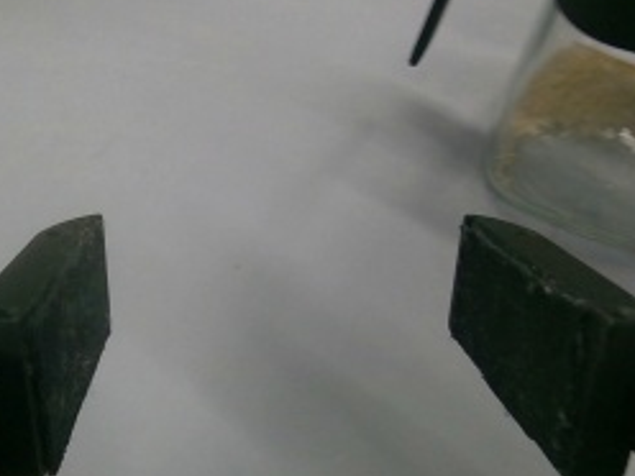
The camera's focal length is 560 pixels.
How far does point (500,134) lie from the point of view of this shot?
It's about 198 mm away.
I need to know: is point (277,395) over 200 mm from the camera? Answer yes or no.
no
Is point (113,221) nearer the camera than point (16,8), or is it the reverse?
point (113,221)
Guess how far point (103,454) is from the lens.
The camera is 140 mm from point (103,454).
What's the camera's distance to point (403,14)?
Somewhere near 233 mm.
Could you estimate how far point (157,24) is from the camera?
It's 228 mm away.
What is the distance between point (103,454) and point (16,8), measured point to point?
I'd say 202 mm.
